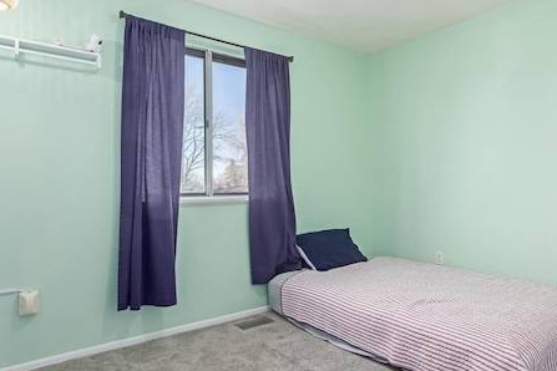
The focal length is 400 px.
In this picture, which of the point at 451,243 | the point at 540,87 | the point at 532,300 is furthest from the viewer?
the point at 451,243

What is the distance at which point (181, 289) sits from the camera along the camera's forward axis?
115 inches

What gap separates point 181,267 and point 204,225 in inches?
13.5

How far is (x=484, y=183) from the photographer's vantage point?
10.2 ft

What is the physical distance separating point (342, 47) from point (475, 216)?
6.74ft

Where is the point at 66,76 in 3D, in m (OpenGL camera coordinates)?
(-1.29, 0.67, -2.50)

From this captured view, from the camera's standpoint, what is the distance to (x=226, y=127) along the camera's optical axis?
326cm

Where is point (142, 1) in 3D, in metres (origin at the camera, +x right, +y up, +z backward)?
(-0.93, 1.27, -2.78)

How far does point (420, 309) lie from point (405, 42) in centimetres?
263

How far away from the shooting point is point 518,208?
9.43 feet

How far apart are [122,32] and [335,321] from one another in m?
2.38

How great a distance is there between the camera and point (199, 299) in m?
3.01

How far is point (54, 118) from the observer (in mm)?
2465

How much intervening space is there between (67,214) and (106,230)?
0.80ft

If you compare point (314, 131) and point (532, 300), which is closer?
point (532, 300)

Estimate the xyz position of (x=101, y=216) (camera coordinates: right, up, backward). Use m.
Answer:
(-1.12, -0.19, -2.61)

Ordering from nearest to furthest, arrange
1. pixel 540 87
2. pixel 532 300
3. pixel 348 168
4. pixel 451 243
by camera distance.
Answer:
pixel 532 300
pixel 540 87
pixel 451 243
pixel 348 168

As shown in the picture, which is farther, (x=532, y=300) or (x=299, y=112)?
(x=299, y=112)

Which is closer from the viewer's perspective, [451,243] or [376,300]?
[376,300]

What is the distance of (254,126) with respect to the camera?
324 centimetres

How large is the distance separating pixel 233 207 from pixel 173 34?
1.35 metres

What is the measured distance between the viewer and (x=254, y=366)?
2318mm

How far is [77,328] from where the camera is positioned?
2523mm
